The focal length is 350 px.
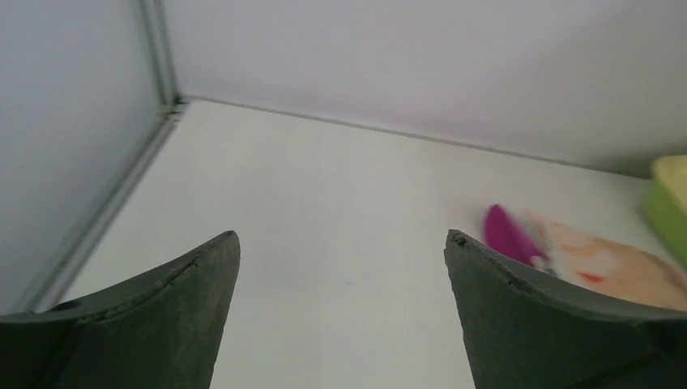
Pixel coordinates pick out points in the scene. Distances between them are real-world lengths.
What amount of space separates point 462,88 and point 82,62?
499 mm

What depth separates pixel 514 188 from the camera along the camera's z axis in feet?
1.815

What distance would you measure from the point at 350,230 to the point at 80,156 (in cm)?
32.4

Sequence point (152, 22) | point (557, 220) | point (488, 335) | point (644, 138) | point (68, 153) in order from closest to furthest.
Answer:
1. point (488, 335)
2. point (68, 153)
3. point (152, 22)
4. point (557, 220)
5. point (644, 138)

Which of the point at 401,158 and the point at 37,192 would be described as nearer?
the point at 37,192

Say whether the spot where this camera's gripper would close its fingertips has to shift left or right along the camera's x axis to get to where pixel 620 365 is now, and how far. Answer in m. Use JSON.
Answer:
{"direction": "right", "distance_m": 0.047}

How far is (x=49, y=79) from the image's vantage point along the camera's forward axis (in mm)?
333

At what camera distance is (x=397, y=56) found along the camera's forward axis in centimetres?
51.2

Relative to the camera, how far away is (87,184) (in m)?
0.410

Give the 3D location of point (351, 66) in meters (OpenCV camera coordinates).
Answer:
(0.009, -0.195, 0.524)

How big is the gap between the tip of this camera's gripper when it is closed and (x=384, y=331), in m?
0.246

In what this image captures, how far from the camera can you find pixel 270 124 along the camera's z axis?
55.4cm

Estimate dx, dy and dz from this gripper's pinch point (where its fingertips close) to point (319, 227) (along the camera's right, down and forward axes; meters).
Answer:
(-0.030, 0.022, 0.286)

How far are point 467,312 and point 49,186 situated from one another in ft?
1.386

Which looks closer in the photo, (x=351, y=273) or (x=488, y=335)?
(x=488, y=335)

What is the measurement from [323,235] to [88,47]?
335 millimetres

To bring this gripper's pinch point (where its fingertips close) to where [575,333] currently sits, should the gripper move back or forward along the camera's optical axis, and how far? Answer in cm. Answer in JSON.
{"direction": "back", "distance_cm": 8.5}

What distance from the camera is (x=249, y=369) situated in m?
0.312

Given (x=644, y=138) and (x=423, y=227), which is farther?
(x=644, y=138)

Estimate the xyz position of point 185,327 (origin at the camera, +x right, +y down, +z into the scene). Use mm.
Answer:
(-46, 38, 99)

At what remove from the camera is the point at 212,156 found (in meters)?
0.487

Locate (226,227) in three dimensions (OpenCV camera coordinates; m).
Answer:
(-0.141, 0.037, 0.411)

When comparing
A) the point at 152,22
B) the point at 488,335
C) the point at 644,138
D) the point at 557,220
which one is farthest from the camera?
the point at 644,138

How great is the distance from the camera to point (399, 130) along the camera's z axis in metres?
0.599

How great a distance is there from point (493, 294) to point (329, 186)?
394 millimetres

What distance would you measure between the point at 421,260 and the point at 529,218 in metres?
0.198

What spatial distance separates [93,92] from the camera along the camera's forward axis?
1.304ft
